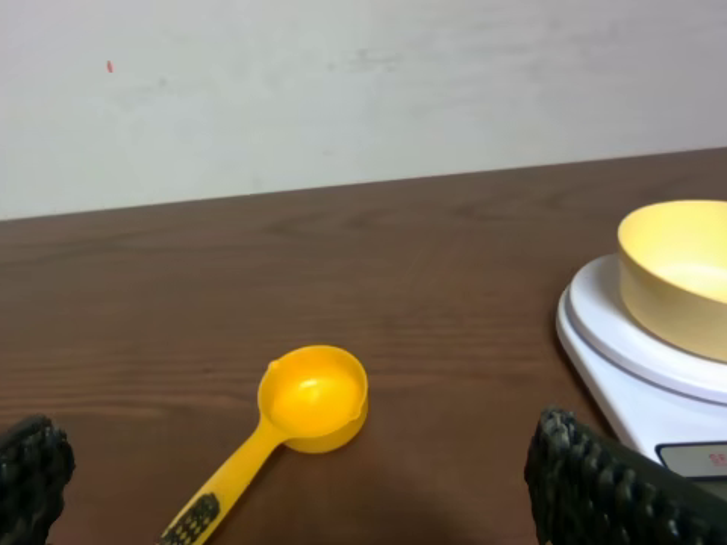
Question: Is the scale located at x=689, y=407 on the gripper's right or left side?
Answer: right

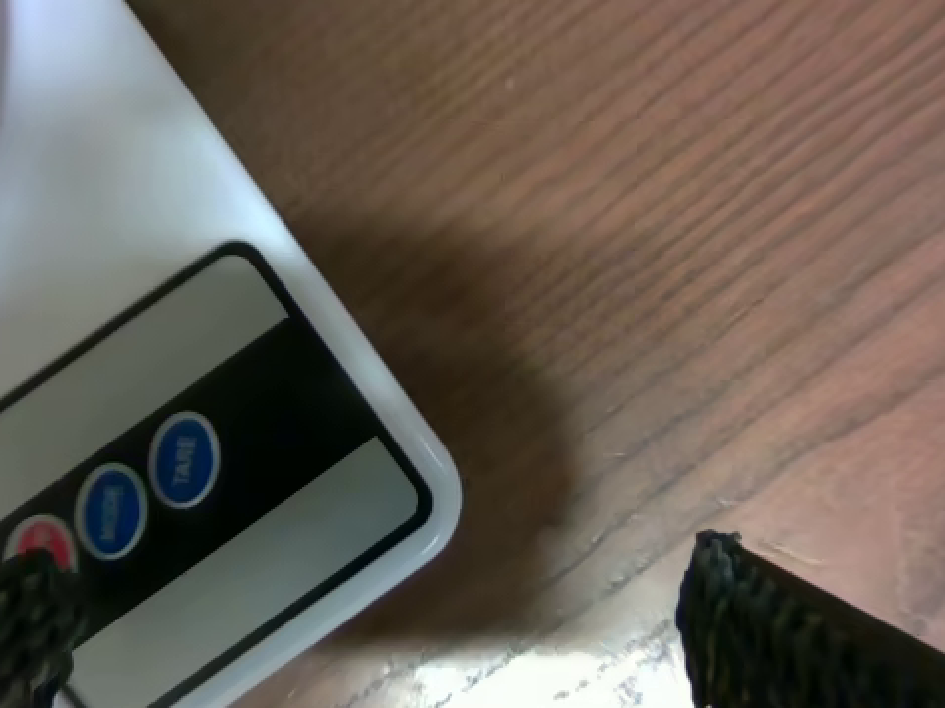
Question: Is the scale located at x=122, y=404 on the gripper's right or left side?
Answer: left

